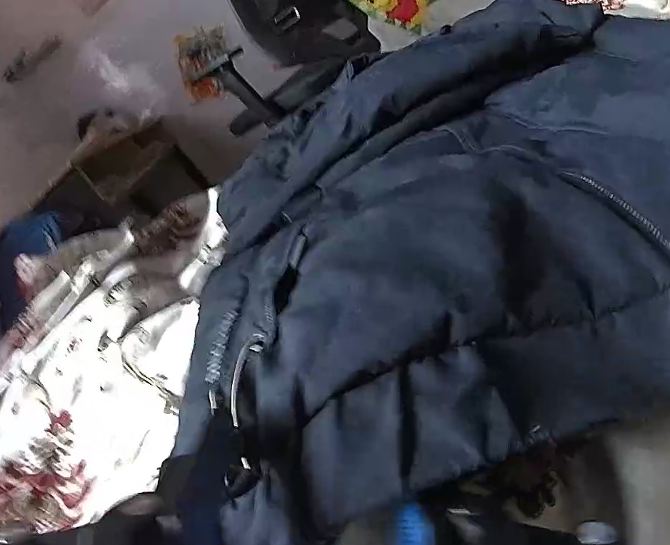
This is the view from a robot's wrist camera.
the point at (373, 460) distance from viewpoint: 10cm
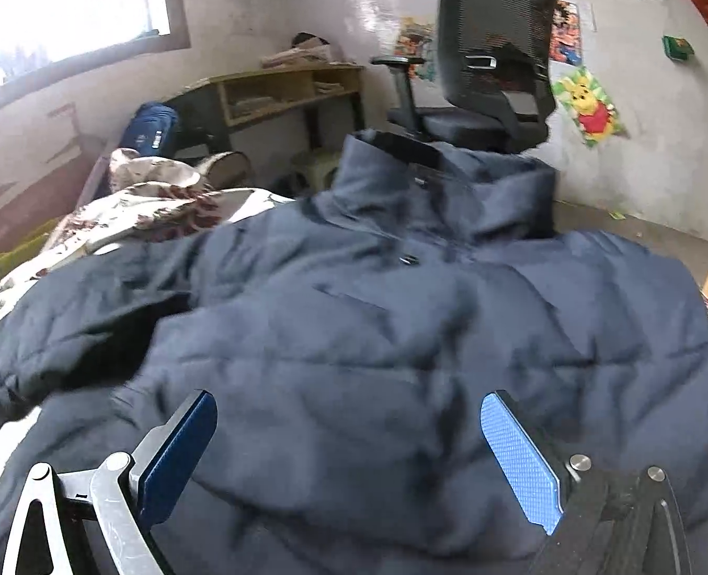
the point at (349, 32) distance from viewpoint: 134cm
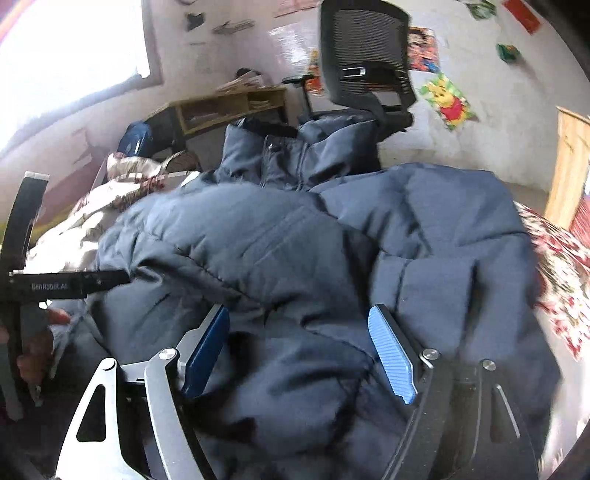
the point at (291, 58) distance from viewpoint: 125cm
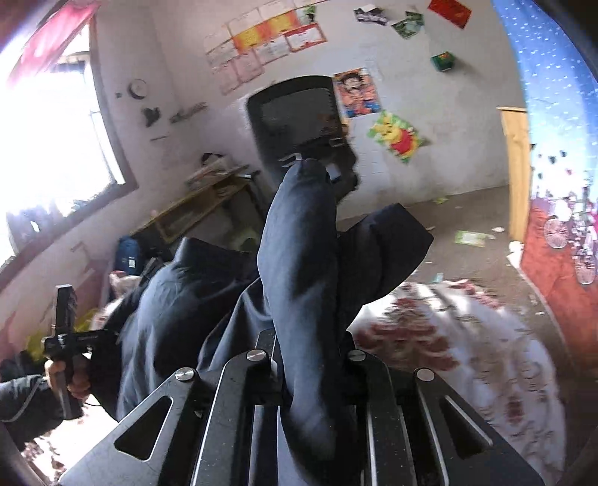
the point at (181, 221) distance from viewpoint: 111cm
